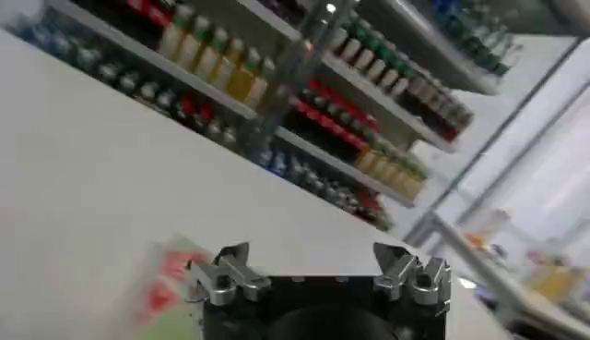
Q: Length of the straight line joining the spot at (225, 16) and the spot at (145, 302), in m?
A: 1.406
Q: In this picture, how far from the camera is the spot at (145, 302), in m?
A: 0.245
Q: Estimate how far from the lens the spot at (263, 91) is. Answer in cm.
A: 126.9
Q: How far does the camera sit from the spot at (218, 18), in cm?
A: 136.8
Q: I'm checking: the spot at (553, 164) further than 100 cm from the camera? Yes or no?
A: Yes.
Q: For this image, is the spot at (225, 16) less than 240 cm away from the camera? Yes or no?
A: Yes.
